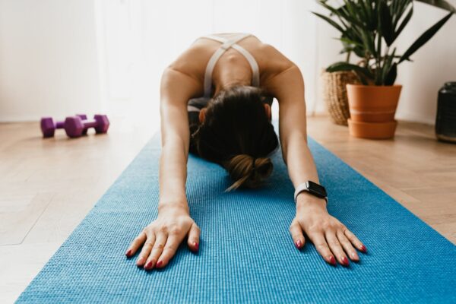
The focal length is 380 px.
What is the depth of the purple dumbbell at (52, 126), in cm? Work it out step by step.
Edge pixels: (39, 122), (86, 119)
True size: about 33.4 cm
Apparent size = sqrt((86 - 39)^2 + (122 - 119)^2) = 47 px
Depth = focal length * true size / apparent size = 380 * 33.4 / 47 = 270.0 cm
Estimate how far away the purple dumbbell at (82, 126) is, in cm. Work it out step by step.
Edge pixels: (64, 128), (109, 121)
True size: about 33.0 cm
Apparent size = sqrt((109 - 64)^2 + (128 - 121)^2) = 46 px
Depth = focal length * true size / apparent size = 380 * 33.0 / 46 = 272.6 cm
